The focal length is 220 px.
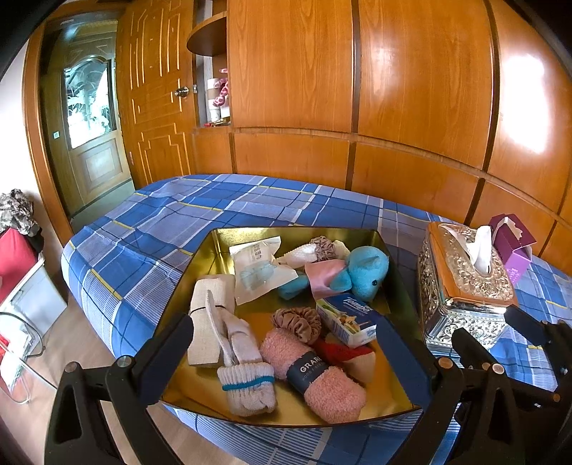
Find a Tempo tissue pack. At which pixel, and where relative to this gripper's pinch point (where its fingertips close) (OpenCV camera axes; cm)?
(345,318), offset (6.3, 3.6, 8.3)

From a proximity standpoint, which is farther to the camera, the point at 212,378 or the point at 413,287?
the point at 413,287

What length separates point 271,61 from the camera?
0.443 metres

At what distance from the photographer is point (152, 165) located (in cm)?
138.0

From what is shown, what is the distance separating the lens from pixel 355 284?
0.885ft

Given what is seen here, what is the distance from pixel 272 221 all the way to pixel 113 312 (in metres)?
0.354

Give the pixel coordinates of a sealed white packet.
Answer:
(259,270)

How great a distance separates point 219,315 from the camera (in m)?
0.208

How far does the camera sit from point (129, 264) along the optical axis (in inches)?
13.91

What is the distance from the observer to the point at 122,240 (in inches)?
16.38

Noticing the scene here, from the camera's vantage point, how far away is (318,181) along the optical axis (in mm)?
621

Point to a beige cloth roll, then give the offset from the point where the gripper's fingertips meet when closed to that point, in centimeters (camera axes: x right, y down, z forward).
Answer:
(208, 322), offset (-7.9, 4.0, 7.9)

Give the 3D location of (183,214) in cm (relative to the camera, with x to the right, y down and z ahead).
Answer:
(-25.1, -8.8, 50.1)

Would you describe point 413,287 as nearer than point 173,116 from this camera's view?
Yes

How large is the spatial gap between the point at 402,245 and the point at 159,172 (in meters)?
1.649

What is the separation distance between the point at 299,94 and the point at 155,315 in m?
0.601

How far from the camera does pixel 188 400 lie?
182mm

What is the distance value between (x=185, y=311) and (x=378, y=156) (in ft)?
1.817

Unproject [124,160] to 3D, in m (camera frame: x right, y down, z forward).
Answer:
(-2.553, -1.419, 2.603)

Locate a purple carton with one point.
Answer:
(512, 246)

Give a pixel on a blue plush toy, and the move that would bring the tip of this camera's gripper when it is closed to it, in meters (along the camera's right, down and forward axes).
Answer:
(365, 272), offset (0.101, -0.007, 0.130)

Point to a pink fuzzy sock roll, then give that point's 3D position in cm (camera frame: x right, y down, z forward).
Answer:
(314, 375), at (2.6, 11.0, 17.0)

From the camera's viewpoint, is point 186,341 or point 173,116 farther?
point 173,116
